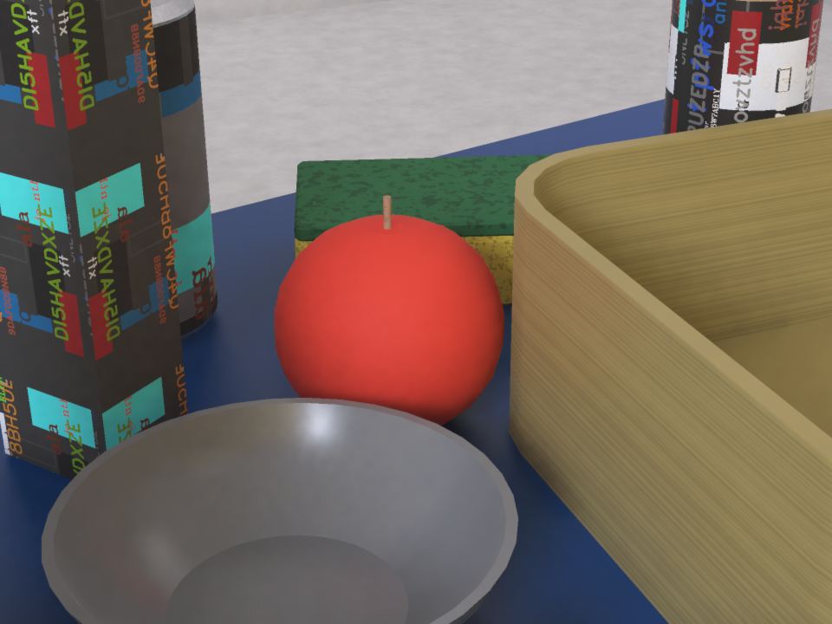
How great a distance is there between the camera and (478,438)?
1.520 feet

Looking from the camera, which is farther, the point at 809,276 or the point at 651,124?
the point at 651,124

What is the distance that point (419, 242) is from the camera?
44.0 cm

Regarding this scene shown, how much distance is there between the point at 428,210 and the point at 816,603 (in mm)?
261

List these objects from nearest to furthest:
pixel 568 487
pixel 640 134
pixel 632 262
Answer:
pixel 568 487 < pixel 632 262 < pixel 640 134

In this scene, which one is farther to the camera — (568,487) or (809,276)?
(809,276)

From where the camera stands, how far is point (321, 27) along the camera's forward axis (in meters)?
3.897

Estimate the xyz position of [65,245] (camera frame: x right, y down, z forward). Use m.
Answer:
(-0.097, -0.018, 0.402)

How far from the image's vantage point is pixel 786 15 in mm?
499

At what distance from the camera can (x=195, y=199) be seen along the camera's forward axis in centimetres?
50.5

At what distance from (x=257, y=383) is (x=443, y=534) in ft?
0.412

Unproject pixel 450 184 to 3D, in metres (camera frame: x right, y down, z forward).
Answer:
(0.013, -0.050, 0.564)

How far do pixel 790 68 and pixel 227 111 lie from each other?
2854 mm

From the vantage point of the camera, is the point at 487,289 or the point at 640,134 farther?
the point at 640,134

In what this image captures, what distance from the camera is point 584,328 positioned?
1.302ft

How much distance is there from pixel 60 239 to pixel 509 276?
192 mm

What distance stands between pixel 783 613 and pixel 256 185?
2.605 m

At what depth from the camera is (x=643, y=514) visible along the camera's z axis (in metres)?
0.383

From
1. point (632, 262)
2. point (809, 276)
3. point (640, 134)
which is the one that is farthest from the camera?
point (640, 134)

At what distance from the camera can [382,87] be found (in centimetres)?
342.7

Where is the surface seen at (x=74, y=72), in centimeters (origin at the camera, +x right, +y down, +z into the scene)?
(-8.9, -6.3, 38.0)

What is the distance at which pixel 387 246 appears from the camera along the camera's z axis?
17.18 inches

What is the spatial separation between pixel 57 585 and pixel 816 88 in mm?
3272
